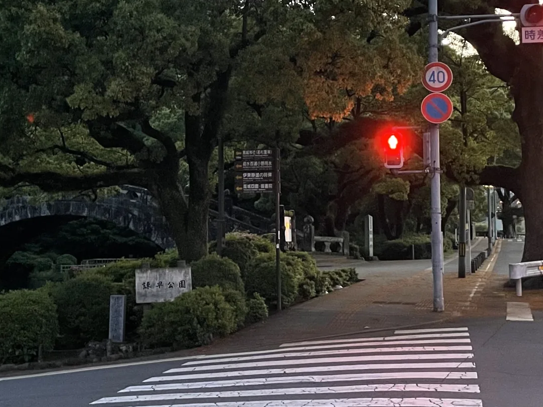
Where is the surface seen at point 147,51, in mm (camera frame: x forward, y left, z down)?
(14544, 2093, -2564)

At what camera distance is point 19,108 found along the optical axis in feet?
52.4

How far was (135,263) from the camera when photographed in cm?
2263

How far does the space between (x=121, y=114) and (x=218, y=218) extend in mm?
9609

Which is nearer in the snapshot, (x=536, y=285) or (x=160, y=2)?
(x=160, y=2)

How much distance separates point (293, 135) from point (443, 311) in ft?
22.7

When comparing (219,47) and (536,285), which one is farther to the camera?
(536,285)

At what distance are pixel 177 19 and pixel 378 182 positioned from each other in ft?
102

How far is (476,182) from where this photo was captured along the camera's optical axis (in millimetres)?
25994

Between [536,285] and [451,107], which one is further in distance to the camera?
[536,285]

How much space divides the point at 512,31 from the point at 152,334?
15.4 meters

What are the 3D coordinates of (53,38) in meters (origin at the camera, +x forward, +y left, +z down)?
(14.62, 3.72, -2.81)

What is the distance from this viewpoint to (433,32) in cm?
1888

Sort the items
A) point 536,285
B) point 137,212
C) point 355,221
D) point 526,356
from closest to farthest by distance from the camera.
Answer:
point 526,356
point 536,285
point 137,212
point 355,221

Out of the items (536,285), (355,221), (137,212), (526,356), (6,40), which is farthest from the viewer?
(355,221)

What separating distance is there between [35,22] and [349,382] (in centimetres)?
803

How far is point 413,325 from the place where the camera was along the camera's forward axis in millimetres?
17031

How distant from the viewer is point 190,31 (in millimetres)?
15096

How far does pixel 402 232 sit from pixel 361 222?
3578 millimetres

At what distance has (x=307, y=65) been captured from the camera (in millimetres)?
15946

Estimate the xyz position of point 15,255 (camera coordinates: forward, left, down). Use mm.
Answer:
(52085, 15324, 3130)

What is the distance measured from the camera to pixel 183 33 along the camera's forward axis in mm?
14976

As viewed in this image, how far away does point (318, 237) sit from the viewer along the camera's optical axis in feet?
163
